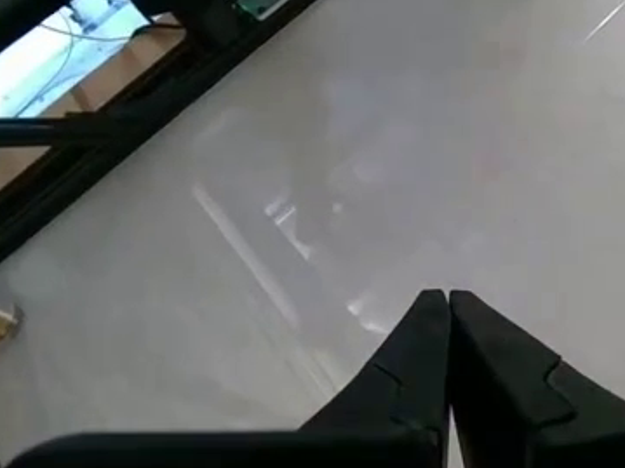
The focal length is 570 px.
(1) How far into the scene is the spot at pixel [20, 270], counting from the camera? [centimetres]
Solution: Estimated at 59.3 cm.
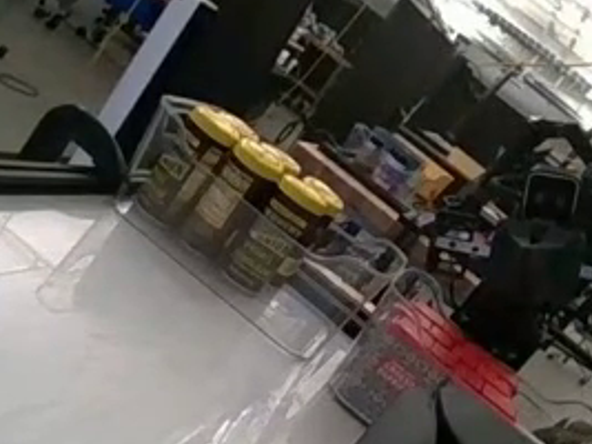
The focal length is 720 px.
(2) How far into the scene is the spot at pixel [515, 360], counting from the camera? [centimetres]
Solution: Estimated at 70.1 cm.
